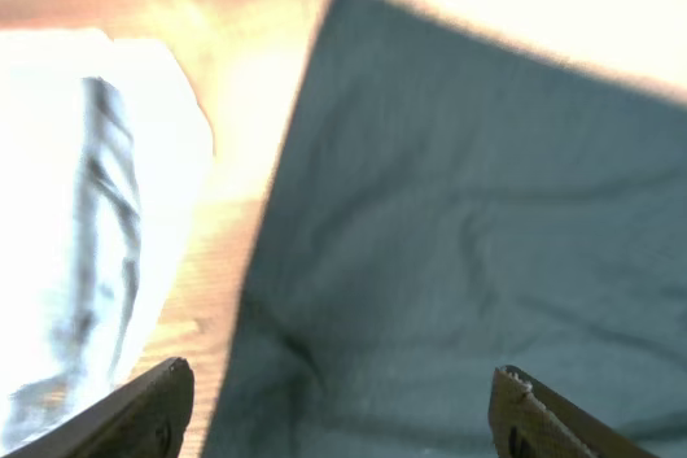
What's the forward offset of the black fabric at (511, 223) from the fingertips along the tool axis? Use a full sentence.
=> The gripper's remaining advance to be level with the black fabric at (511, 223) is 219 mm.
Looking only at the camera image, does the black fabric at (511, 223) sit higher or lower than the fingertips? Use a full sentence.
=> The black fabric at (511, 223) is higher in the camera image.
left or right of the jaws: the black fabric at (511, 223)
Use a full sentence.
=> To line up with the black fabric at (511, 223), the gripper must shift right.
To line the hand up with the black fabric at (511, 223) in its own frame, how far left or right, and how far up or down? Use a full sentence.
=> To center the black fabric at (511, 223) on the tool axis, the gripper moves 128 mm to the right and 63 mm down.
